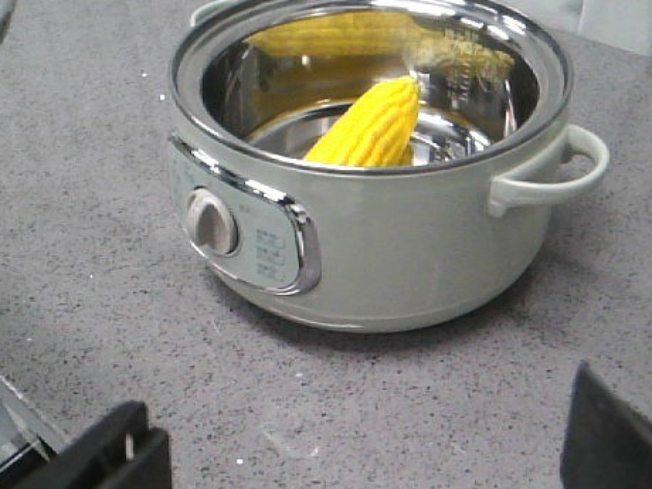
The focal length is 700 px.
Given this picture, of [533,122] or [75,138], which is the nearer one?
[533,122]

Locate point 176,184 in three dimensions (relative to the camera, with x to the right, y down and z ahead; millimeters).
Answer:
(-88, -35, 416)

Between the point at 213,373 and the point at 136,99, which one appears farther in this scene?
the point at 136,99

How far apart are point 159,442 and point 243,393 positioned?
0.30 m

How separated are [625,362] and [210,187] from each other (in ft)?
0.86

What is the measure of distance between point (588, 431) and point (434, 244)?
26.4cm

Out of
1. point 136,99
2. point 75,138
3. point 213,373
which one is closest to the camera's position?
point 213,373

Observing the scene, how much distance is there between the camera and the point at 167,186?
21.89 inches

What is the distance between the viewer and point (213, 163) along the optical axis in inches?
14.67

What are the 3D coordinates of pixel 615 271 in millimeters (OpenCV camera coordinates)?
(198, 18, 472)

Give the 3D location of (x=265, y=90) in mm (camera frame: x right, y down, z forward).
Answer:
(-43, -111, 506)

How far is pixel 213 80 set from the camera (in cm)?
44.4

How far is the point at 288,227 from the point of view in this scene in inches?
14.03

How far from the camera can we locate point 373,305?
1.269 feet

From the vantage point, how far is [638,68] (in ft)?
2.25

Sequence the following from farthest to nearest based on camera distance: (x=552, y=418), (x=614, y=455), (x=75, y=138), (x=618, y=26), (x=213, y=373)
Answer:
(x=618, y=26), (x=75, y=138), (x=213, y=373), (x=552, y=418), (x=614, y=455)

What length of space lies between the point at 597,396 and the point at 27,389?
0.38m

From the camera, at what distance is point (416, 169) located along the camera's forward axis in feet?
1.10

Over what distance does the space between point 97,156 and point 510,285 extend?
0.35m

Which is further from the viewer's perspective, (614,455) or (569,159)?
(569,159)

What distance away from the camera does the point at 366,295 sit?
382mm

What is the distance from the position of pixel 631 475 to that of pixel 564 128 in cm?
32.1

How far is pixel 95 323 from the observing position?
0.45 m
